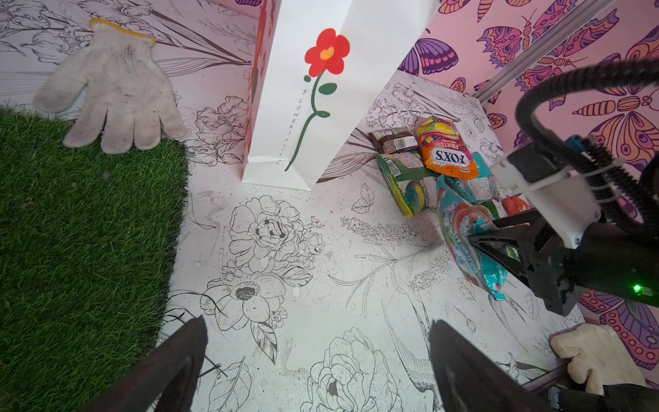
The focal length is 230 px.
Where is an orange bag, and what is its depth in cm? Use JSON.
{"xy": [444, 152], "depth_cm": 50.7}
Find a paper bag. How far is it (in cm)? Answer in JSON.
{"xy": [333, 49], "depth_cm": 18.9}
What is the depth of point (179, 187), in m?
0.296
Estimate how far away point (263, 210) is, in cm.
33.8
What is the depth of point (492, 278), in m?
0.298
